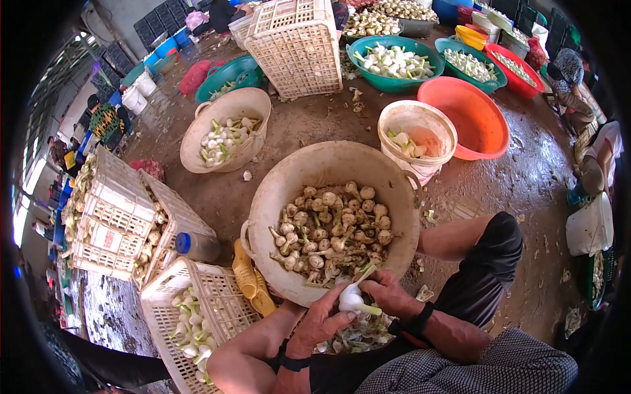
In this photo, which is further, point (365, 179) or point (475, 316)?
point (365, 179)

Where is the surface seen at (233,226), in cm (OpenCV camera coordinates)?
(-38.8, 10.0, 82.4)

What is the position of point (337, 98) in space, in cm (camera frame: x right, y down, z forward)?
(8.7, -57.0, 98.5)

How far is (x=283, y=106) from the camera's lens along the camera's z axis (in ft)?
3.406

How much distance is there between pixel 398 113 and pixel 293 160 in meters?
0.424

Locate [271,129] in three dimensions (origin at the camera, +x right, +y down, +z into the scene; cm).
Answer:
(-26.1, -38.6, 98.5)

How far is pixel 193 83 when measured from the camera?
1.550m

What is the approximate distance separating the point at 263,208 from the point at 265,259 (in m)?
0.177

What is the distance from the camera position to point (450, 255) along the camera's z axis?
0.405m

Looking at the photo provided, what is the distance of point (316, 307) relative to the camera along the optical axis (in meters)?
0.330

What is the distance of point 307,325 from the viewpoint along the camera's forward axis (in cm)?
30.5

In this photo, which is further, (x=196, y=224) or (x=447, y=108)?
(x=447, y=108)

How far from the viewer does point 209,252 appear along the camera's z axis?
63.9cm

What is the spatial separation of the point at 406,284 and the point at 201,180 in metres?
1.098

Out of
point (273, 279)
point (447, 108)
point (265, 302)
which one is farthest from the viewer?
point (447, 108)

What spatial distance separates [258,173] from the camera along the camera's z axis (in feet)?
2.920

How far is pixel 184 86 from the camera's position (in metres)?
1.440

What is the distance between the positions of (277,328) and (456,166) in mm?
931

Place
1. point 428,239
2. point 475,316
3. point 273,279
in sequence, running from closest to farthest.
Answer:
point 475,316
point 428,239
point 273,279

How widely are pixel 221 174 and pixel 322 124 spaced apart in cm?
55.8

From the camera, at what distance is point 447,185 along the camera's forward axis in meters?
0.732

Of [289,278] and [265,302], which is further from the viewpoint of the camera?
[265,302]

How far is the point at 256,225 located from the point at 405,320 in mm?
511
